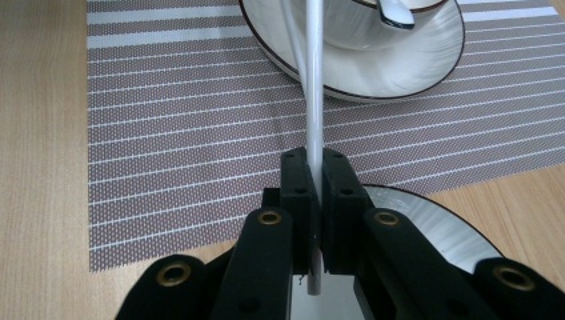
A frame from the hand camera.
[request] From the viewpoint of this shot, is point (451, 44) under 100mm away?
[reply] No.
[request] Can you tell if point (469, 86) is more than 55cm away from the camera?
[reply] No.
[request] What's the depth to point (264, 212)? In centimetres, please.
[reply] 7.0cm.
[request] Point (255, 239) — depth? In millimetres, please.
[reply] 62mm.
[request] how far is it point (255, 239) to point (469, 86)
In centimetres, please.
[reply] 26.3cm.
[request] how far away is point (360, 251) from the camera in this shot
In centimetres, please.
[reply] 7.3cm.
